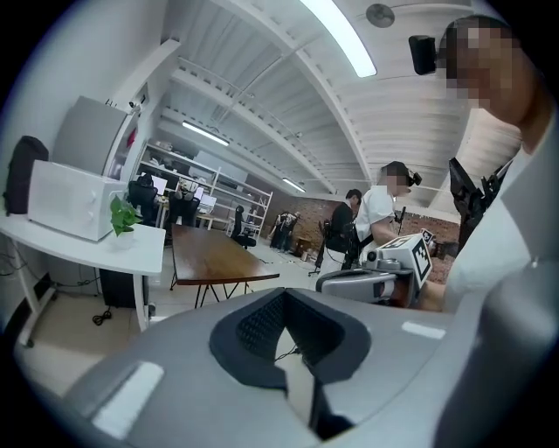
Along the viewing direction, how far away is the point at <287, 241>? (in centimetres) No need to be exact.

497 centimetres

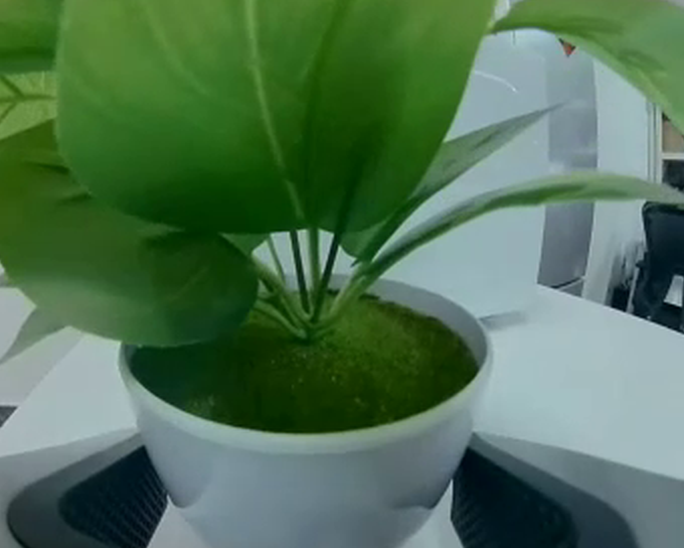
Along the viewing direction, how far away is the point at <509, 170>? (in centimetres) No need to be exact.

24 centimetres

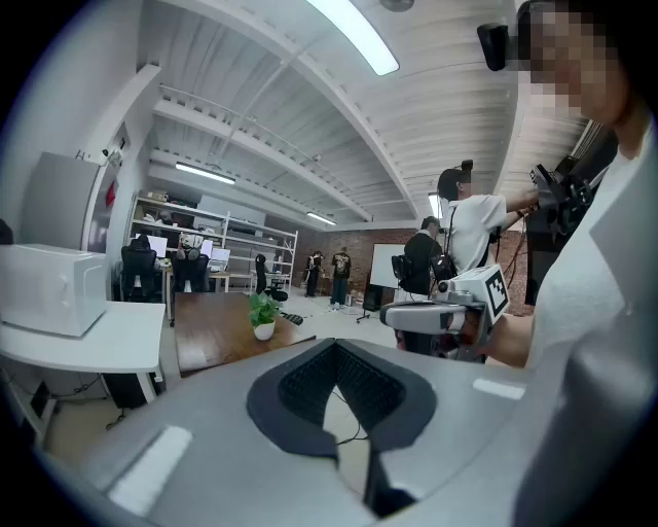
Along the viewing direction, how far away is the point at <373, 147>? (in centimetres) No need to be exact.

176 centimetres

